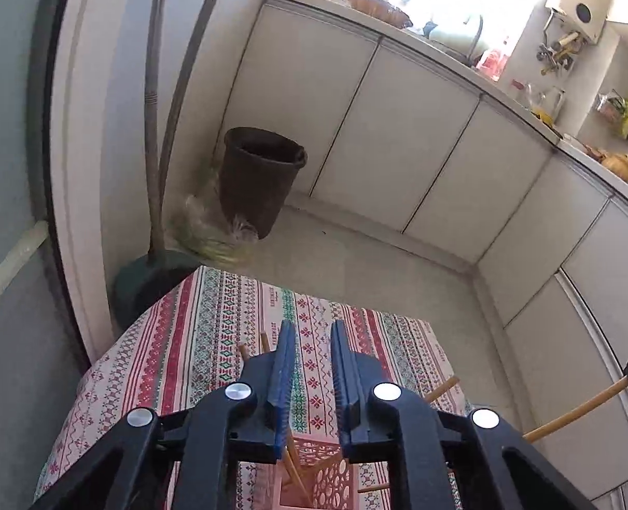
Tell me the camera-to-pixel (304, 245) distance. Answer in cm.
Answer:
110.5 centimetres
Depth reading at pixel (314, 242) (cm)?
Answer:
114.5 centimetres
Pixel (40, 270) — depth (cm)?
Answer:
21.4 centimetres
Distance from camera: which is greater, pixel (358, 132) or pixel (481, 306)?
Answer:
pixel (481, 306)
